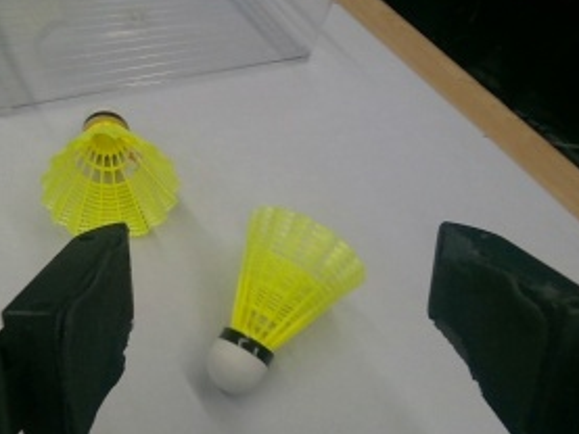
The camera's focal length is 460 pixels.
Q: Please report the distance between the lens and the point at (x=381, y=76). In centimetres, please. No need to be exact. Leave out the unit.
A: 41
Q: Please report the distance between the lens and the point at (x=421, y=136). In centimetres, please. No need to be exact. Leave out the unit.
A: 37
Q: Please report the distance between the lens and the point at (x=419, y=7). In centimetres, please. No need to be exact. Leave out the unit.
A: 148
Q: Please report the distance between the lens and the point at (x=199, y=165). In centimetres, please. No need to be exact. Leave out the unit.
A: 28
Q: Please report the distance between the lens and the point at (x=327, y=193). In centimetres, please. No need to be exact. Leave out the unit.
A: 30
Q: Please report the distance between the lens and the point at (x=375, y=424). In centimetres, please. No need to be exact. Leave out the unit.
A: 22
